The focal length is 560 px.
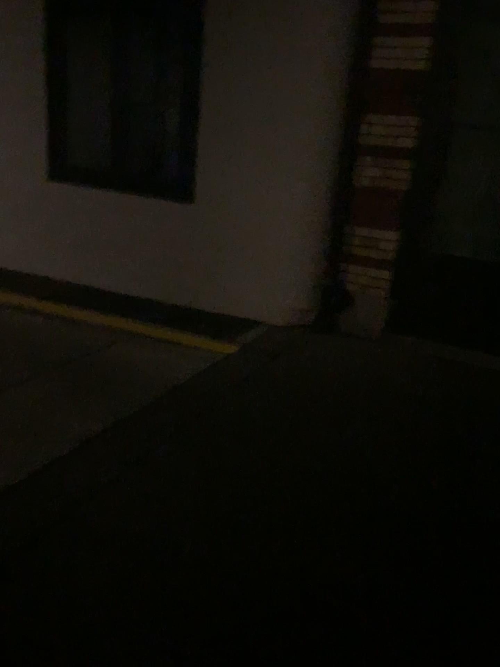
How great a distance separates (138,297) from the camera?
16.0ft

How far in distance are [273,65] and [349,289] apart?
66.5 inches

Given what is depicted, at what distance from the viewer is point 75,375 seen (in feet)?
10.7

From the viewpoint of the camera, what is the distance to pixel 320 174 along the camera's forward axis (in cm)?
398

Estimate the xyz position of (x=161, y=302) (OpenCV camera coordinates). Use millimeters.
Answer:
(-751, -205, 4785)

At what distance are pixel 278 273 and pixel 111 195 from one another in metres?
1.64

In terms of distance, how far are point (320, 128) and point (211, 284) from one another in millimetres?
1499

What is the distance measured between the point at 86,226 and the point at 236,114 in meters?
1.71

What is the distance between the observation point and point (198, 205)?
4469mm

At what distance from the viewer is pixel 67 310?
446 centimetres

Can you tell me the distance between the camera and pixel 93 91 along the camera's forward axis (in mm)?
4625

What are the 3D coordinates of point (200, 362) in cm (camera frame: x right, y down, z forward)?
(-31, 23, 357)

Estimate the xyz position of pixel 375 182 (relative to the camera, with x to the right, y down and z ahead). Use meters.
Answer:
(0.90, -1.02, 3.97)

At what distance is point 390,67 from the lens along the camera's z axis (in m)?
3.72

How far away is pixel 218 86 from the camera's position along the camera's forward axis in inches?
163

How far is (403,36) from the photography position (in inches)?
144
